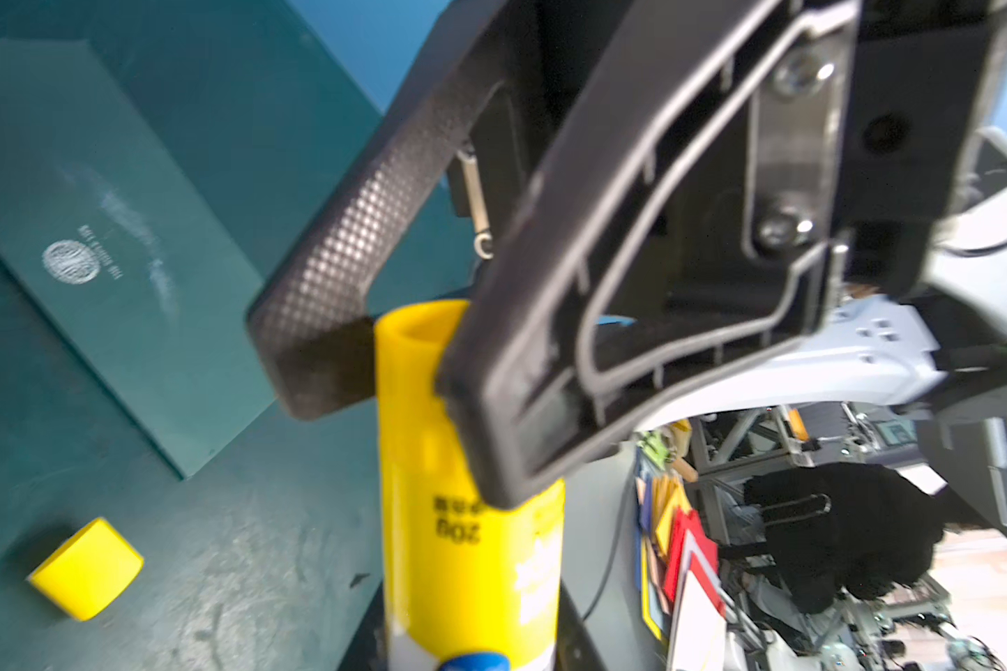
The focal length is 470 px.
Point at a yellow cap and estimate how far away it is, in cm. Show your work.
Pixel: (88, 571)
Endpoints: (61, 545), (115, 598)
Span in pixels = √((115 - 61)² + (598 - 545)²) = 76 px
Actual span ≈ 2.7 cm
Depth = focal length × actual span / span in pixels = 470 × 2.7 / 76 = 16.7 cm
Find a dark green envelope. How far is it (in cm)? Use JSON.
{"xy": [9, 115], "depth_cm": 22.3}
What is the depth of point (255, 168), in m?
0.331
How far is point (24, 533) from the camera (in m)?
0.177
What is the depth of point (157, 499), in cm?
21.4
